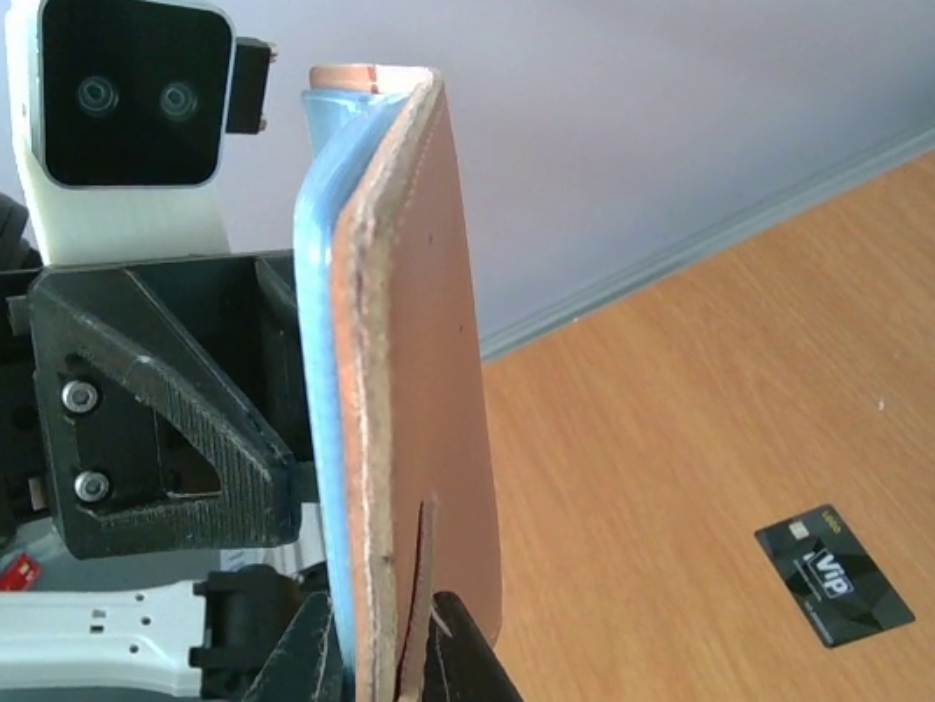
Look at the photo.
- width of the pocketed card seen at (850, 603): 55 mm
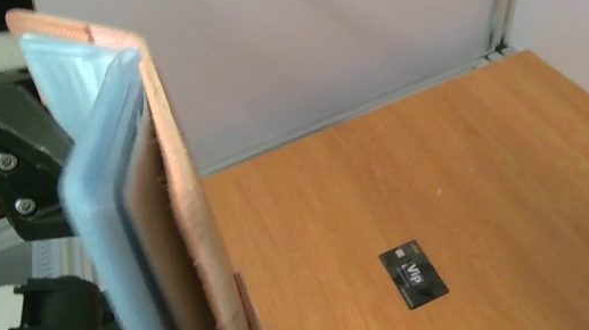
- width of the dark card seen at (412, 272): 52 mm
